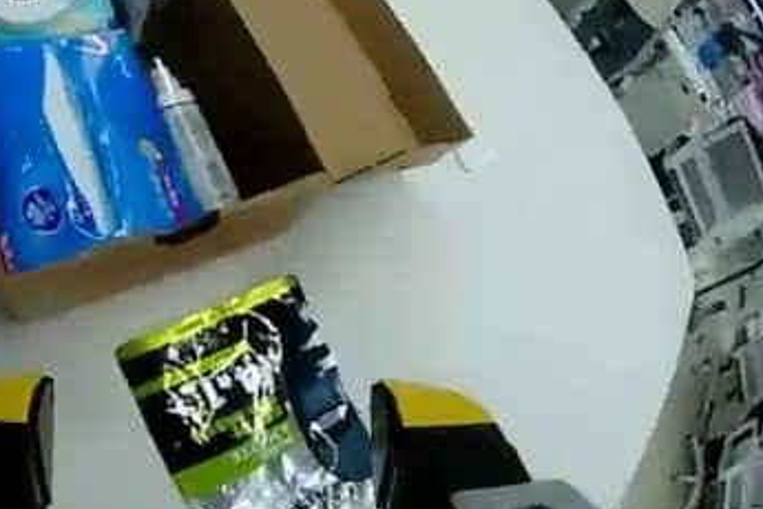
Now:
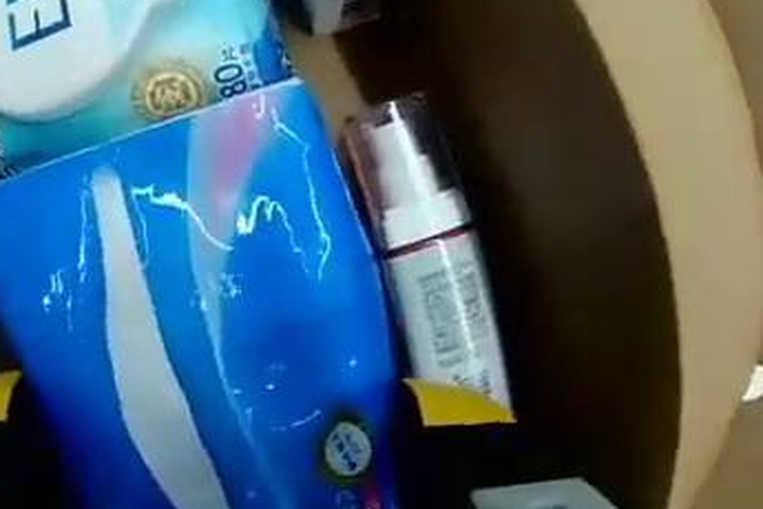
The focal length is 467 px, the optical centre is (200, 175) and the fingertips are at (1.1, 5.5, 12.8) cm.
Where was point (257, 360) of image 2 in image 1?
[113, 116]
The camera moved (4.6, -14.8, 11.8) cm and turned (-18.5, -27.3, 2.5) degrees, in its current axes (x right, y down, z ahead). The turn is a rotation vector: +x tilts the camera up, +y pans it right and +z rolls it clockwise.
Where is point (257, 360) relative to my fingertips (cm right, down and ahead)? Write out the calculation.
In image 1: (113, 116)
Lens distortion: small
Without the rotation = (113, 116) rotated by (18.5, 27.3, -2.5) degrees = (339, -57)
Disparity in y = -57 − 360 = -417 px
Pixels from centre = -57 − 175 = -232 px
Depth = (focal length × move down − pixels from centre × move ahead) ÷ disparity = (467 × (-14.8) − (-232) × 11.8) ÷ (-417) = (-6911.6 − (-2737.6)) ÷ (-417) = -4174 ÷ (-417) = 10.0 cm
Right of the camera ≈ 1.3 cm
Down from the camera ≈ 4.2 cm
From the fingertips = (right, down, depth) − fingertips = (1.3, 4.2, 10.0) − (1.1, 5.5, 12.8) = (0.2, -1.3, -2.8) cm
Between the fingers? maybe
